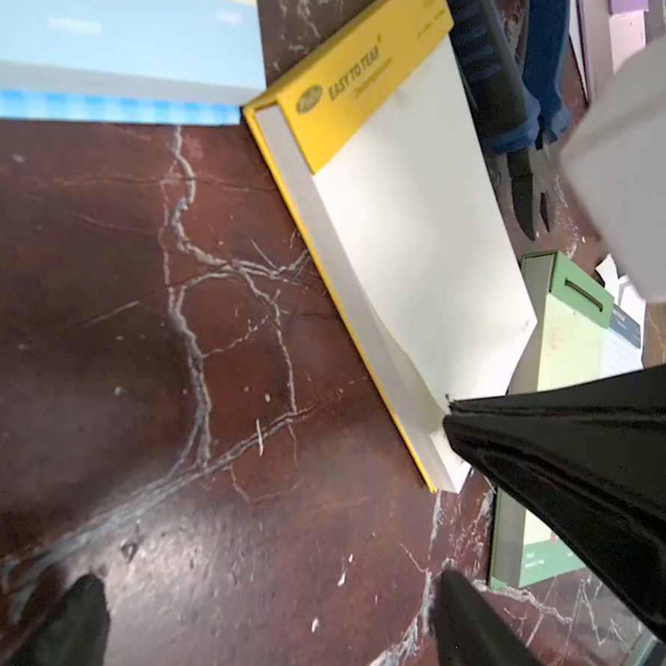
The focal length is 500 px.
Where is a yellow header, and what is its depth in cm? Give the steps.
Location: (337, 88)
Edges: (336, 35), (387, 96)
Span in pixels = √((387 − 336)² + (96 − 35)²) = 80 px
Physical span ≈ 2.2 cm
Depth = focal length × physical span / span in pixels = 500 × 2.2 / 80 = 13.8 cm
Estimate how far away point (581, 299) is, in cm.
26.0
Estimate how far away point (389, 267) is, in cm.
15.6
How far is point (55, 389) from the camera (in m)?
0.100
